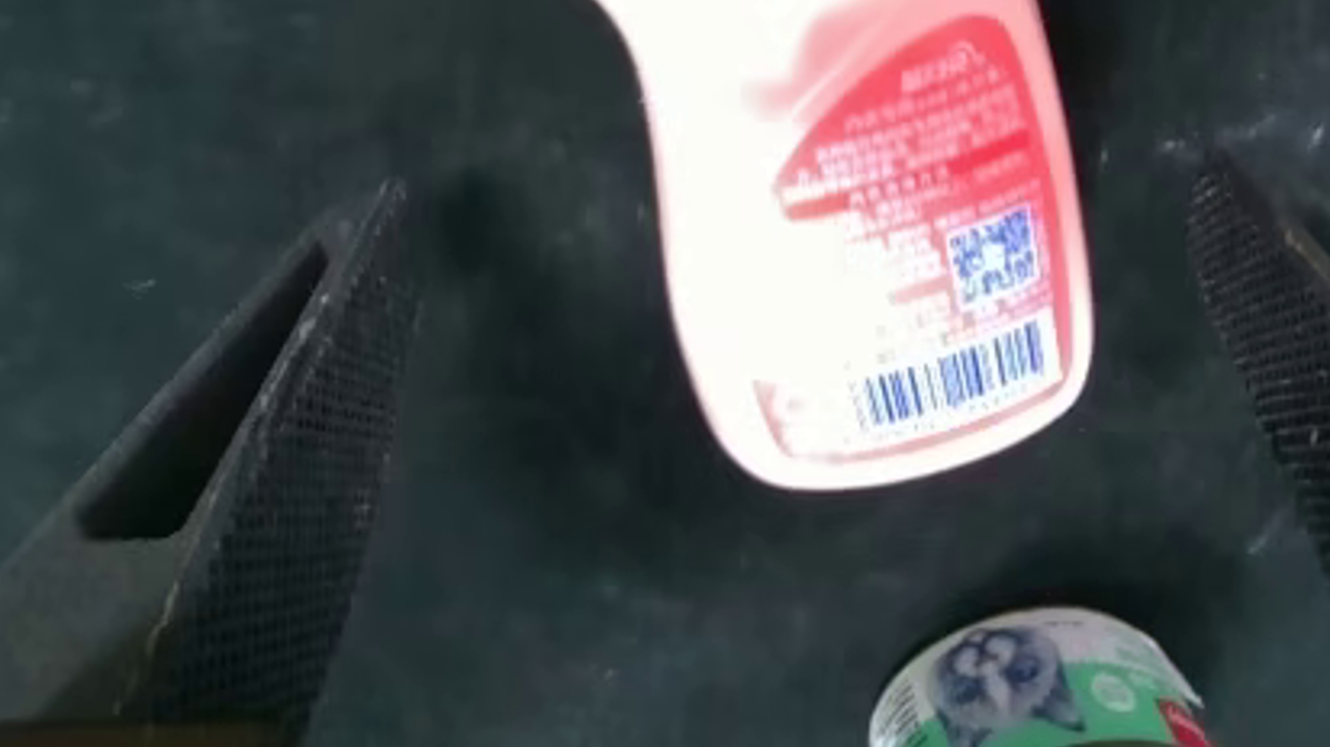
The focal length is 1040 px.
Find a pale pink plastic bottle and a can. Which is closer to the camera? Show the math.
Pale pink plastic bottle: pixel (838, 140), depth ≈ 11.4 cm
Can: pixel (1041, 706), depth ≈ 17.9 cm
Compare the depths: 11.4 < 17.9
Closer: pale pink plastic bottle
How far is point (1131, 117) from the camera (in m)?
0.150
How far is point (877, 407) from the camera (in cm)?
13.2
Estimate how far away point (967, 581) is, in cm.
19.3
